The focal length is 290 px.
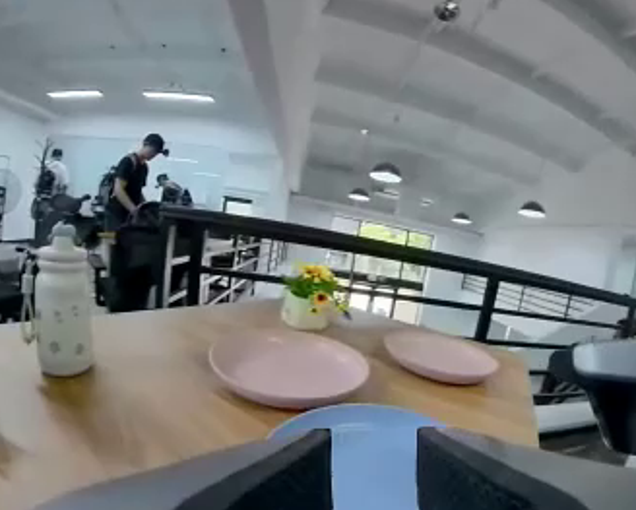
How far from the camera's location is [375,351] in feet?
2.020

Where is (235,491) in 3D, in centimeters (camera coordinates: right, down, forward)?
(-2.4, 6.0, 6.2)

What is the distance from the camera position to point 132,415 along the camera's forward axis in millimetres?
289

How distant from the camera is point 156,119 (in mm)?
5035

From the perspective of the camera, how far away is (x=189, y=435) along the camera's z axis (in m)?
0.276

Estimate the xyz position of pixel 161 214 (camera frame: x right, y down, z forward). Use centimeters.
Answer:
(-66.0, -17.8, 120.8)

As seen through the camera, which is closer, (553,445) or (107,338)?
(107,338)

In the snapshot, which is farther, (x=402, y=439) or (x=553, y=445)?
(x=553, y=445)

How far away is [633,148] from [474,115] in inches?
111.00

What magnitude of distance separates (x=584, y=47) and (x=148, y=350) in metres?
4.384

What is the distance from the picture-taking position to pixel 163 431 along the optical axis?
27.5 centimetres

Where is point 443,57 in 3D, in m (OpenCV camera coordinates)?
(1.559, -2.729, 3.362)

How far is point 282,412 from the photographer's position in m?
0.344

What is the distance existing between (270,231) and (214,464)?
1.166 metres

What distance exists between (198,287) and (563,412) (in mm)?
2463

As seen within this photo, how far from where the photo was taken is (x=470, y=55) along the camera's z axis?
302.4cm

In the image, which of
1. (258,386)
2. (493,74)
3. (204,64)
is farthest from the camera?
(204,64)

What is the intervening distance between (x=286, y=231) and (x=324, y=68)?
4.288 metres

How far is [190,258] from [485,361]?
3.787 ft

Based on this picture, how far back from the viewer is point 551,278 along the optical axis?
51.02 inches

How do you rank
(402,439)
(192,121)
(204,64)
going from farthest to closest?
(192,121) → (204,64) → (402,439)

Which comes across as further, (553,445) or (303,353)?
(553,445)

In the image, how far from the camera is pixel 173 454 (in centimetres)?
24.4
